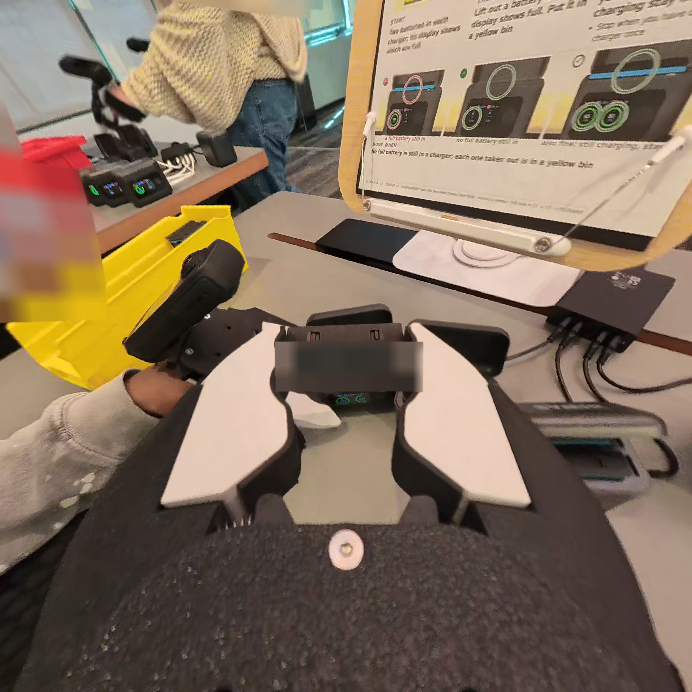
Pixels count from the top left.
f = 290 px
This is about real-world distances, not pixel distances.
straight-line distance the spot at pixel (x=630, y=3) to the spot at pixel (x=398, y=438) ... 31.0 cm
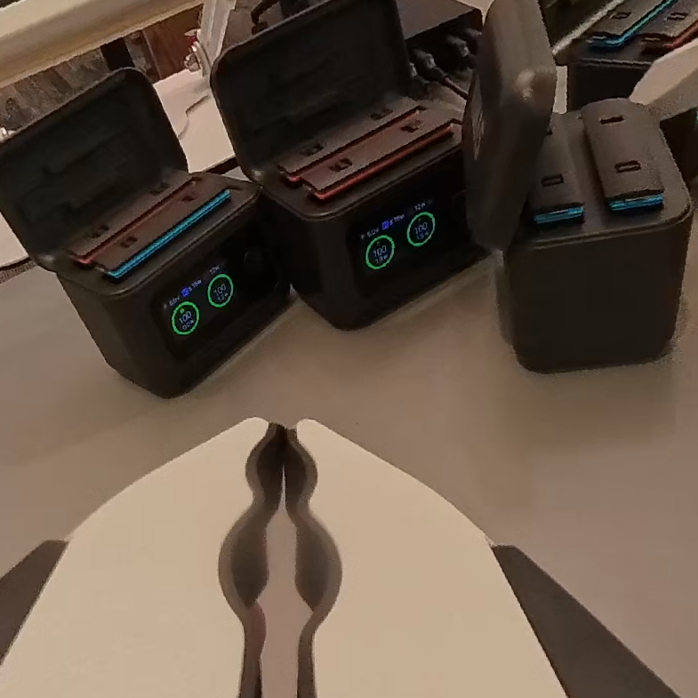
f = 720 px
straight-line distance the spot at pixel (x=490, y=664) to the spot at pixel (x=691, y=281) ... 21.9 cm
